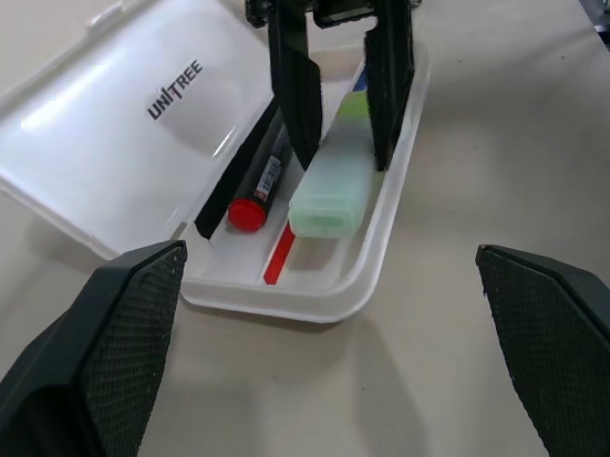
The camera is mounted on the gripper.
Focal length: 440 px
Which is nearer in depth, the red marker at (262, 175) or the spot at pixel (320, 263)?
the spot at pixel (320, 263)
What is the distance between the camera and the white pencil case at (116, 125)?
20.4 centimeters
More than 21 centimeters between the camera and the spot at pixel (334, 328)? Answer yes or no.
no
